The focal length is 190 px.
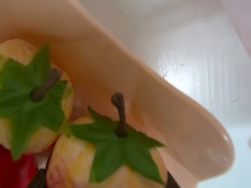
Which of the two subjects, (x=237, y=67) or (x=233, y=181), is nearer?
(x=237, y=67)

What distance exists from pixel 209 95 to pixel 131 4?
0.08m

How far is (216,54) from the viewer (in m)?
0.13

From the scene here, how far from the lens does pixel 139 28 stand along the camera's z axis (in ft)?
0.39

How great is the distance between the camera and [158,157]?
8.0cm

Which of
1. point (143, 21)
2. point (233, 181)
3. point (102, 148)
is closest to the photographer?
point (102, 148)

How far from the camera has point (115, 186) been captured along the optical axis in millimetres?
70

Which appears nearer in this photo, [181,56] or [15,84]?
[15,84]

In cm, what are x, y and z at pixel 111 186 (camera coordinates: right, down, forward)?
(-0.5, 3.1, 7.0)

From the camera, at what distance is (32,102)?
0.267 ft

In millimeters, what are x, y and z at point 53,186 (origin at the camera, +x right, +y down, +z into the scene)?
(-29, 34, 74)

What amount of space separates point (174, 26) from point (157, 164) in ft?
0.26

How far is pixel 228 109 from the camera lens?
150 millimetres

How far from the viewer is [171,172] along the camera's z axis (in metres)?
0.15

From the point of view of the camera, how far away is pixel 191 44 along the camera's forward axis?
0.12 meters

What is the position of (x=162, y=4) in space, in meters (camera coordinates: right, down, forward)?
(0.022, -0.051, 0.112)

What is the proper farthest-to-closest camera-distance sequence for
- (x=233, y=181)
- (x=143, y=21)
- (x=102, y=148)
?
(x=233, y=181) → (x=143, y=21) → (x=102, y=148)

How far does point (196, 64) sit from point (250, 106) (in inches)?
2.13

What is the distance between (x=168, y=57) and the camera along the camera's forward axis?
128 millimetres

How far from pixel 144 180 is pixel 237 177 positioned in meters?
0.15

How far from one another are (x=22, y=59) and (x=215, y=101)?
0.13 m

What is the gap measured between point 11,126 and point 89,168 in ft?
0.13
